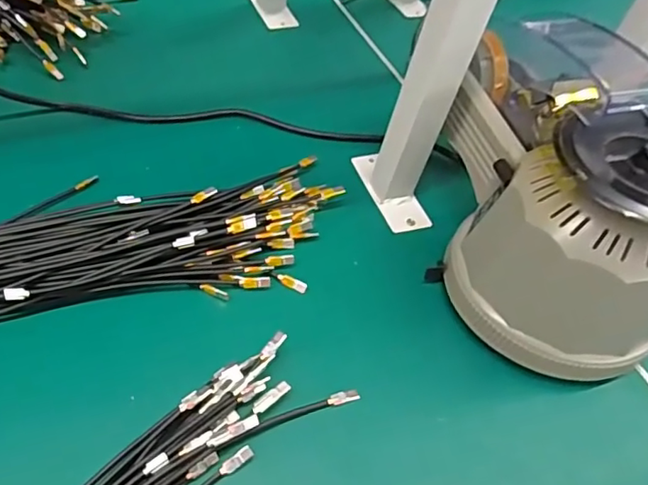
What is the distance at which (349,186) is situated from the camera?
0.547 m

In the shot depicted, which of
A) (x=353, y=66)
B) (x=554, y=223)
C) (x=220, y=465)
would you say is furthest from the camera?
(x=353, y=66)

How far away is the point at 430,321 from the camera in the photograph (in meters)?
0.460

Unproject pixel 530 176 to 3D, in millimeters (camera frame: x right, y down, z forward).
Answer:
(135, -41, 416)

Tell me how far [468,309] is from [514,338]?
0.128ft

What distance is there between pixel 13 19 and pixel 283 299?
0.453 meters

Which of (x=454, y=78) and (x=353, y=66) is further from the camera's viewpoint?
(x=353, y=66)

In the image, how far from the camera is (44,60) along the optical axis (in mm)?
592

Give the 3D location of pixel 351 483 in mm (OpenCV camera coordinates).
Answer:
(17, 160, 364)

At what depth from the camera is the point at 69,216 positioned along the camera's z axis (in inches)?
17.77

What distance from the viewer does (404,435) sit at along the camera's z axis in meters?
0.394

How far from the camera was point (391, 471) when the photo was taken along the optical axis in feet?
1.230

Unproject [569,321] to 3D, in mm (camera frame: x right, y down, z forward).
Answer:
(158, 55, 399)

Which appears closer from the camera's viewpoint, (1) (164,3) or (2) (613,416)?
(2) (613,416)

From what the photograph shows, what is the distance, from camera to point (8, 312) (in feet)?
1.267

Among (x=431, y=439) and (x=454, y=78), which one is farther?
(x=454, y=78)

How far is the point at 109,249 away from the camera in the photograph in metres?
0.414

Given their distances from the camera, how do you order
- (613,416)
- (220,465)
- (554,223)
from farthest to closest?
(613,416)
(554,223)
(220,465)

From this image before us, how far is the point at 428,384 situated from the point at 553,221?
139mm

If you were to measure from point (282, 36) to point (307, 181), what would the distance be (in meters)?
0.264

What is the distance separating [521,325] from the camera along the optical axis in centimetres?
42.3

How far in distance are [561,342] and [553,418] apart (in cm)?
6.2

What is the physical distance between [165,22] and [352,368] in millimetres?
508
